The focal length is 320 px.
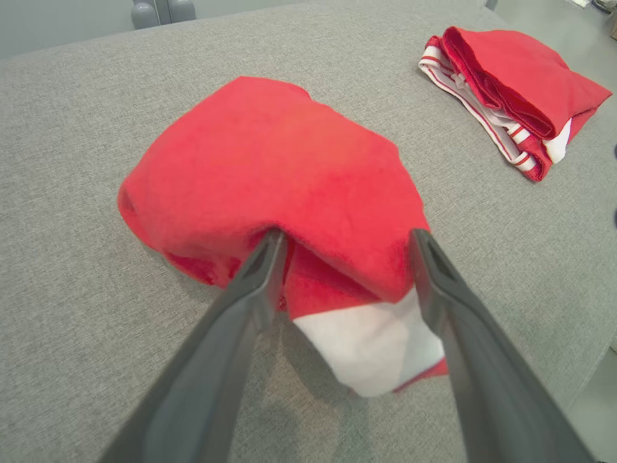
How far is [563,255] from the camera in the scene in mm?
256

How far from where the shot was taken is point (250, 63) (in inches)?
11.33

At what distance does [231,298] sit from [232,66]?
10.42 inches

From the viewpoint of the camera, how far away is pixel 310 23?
34.2 cm

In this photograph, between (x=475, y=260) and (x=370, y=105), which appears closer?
(x=475, y=260)

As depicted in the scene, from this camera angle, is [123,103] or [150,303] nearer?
[150,303]

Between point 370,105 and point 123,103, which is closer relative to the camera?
point 123,103

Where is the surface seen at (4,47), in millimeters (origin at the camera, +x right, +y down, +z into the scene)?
(-448, -271, 457)

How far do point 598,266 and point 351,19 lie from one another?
372mm

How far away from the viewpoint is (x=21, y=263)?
17.8cm

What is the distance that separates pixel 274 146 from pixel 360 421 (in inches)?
6.08

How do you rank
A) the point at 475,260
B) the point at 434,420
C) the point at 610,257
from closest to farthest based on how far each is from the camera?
the point at 434,420, the point at 475,260, the point at 610,257

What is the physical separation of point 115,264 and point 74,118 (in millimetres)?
124

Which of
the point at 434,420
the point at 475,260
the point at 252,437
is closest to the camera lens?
the point at 252,437

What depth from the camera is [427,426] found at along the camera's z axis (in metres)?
0.183

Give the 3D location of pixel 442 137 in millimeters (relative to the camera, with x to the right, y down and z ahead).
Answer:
(125, -88, 280)

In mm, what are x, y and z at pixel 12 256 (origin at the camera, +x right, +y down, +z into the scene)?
(-164, 14, 179)

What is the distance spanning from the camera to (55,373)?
0.521 ft

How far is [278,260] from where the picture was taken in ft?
0.316

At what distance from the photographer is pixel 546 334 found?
0.741 ft

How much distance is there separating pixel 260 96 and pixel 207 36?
0.657 ft

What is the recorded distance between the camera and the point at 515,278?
0.233m

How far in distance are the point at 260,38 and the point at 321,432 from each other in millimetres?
341
